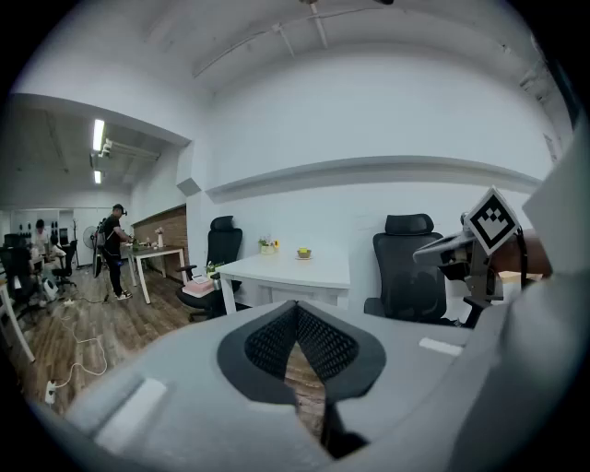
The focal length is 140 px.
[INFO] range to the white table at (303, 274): 0.689 m
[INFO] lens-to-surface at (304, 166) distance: 1.054 m
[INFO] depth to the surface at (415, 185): 0.869 m
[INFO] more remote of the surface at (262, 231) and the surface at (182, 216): the surface at (182, 216)
